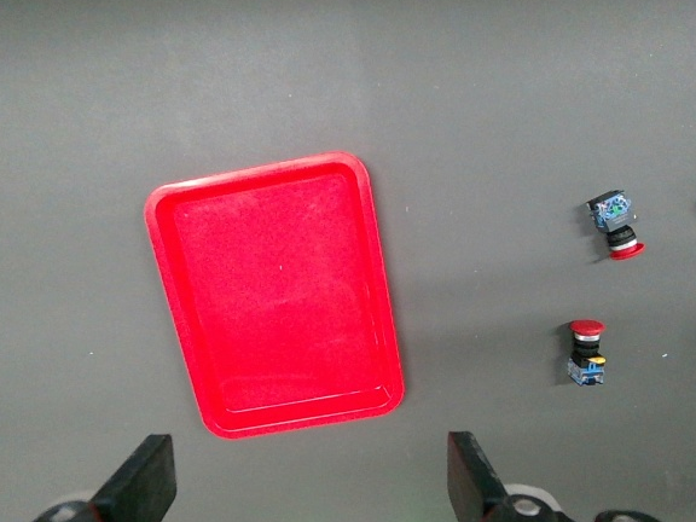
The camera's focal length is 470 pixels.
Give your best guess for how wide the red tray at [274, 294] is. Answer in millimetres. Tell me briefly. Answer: 272 millimetres or so.
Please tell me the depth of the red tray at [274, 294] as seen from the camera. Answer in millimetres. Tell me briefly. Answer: Maybe 597 millimetres.
